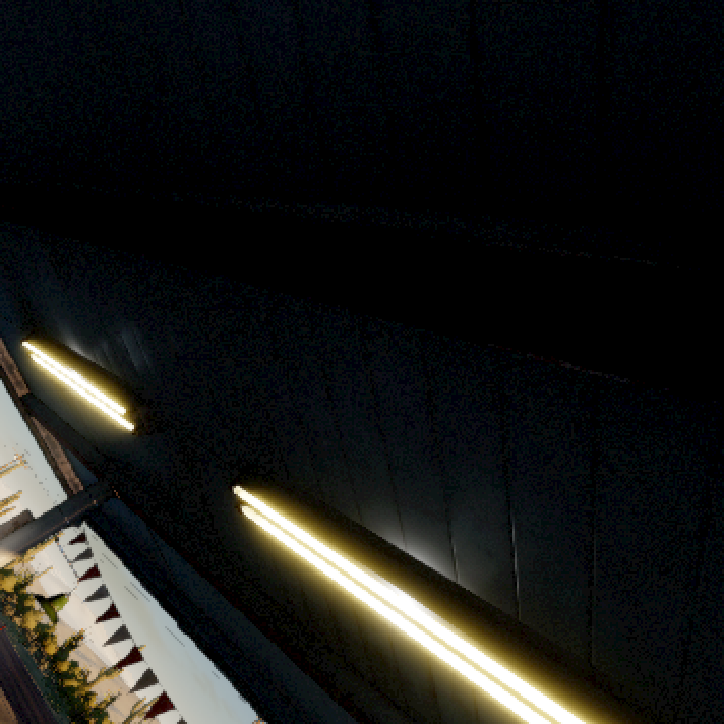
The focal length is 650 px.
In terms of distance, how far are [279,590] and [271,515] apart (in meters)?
1.66

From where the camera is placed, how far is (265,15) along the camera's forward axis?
7.35 feet

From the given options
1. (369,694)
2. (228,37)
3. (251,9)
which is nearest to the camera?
(251,9)

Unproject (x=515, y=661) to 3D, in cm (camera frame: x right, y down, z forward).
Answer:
(65, 129, 273)

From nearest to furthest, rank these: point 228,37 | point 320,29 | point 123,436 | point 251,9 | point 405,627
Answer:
point 320,29 < point 251,9 < point 228,37 < point 405,627 < point 123,436

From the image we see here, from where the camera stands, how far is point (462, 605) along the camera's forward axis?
118 inches

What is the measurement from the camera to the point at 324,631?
4819 millimetres

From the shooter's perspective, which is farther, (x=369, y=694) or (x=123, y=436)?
(x=123, y=436)

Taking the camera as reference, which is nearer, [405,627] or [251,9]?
[251,9]

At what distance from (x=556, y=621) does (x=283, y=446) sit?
176cm

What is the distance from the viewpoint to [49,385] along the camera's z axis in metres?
8.55

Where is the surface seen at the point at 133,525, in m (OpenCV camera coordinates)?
(-3.40, 2.46, 9.10)

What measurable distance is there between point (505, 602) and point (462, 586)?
25cm

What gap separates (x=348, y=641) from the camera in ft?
14.8

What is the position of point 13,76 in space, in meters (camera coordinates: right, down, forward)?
(-2.20, -1.77, 4.10)

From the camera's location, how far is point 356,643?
14.5ft

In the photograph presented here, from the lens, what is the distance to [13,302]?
760 cm

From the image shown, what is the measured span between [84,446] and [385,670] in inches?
226

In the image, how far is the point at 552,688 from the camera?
8.57 ft

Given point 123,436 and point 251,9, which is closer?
point 251,9

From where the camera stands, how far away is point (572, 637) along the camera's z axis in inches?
101

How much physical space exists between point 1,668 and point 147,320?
890 inches

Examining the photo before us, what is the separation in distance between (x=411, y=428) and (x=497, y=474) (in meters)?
0.42
